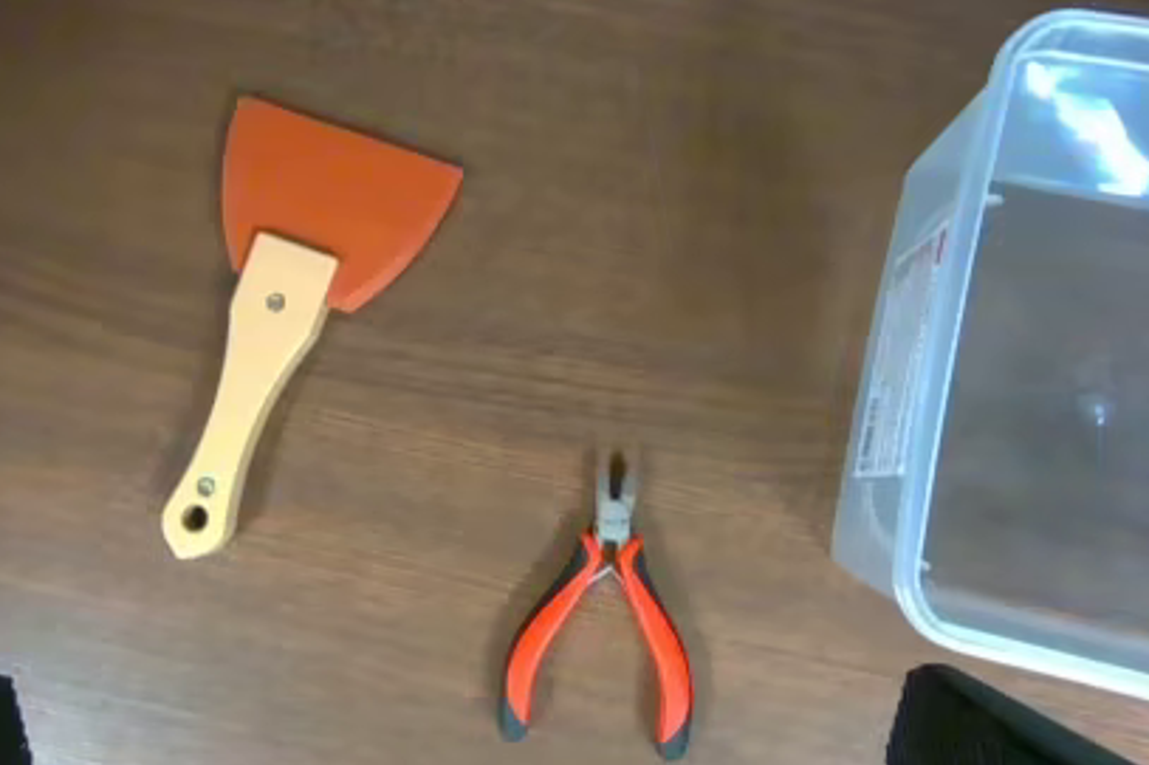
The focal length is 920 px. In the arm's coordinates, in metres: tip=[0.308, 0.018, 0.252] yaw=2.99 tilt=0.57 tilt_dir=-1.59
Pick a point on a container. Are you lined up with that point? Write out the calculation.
Container: at (1105, 486)
Where the gripper would land: (518, 558)
Offset right in the image ≈ 0.220 m
Offset up in the image ≈ 0.031 m
Image right, in the arm's axes = (cos(yaw), sin(yaw)) = (cos(2.99), sin(2.99)) = (-0.989, 0.151)
Image up, in the arm's axes = (-sin(yaw), cos(yaw)) = (-0.151, -0.989)
Move = offset right × image right + offset up × image up = 0.220 × (-0.989, 0.151) + 0.031 × (-0.151, -0.989) = (-0.222, 0.003) m
New position = tip + move = (0.308, 0.018) + (-0.222, 0.003) = (0.086, 0.021) m
Distance to move = √((-0.222)² + 0.003²) = 0.222 m
Lined up (within 0.02 m)? 0.222 ≥ 0.02, so no
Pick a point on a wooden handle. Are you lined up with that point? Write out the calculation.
Wooden handle: at (278, 303)
Where the gripper would land: (518, 558)
Offset right in the image ≈ -0.095 m
Offset up in the image ≈ 0.098 m
Image right, in the arm's axes = (cos(yaw), sin(yaw)) = (cos(2.99), sin(2.99)) = (-0.989, 0.151)
Image up, in the arm's axes = (-sin(yaw), cos(yaw)) = (-0.151, -0.989)
Move = offset right × image right + offset up × image up = -0.095 × (-0.989, 0.151) + 0.098 × (-0.151, -0.989) = (0.079, -0.111) m
New position = tip + move = (0.308, 0.018) + (0.079, -0.111) = (0.387, -0.093) m
Distance to move = √(0.079² + (-0.111)²) = 0.136 m
Lined up (within 0.02 m)? 0.136 ≥ 0.02, so no
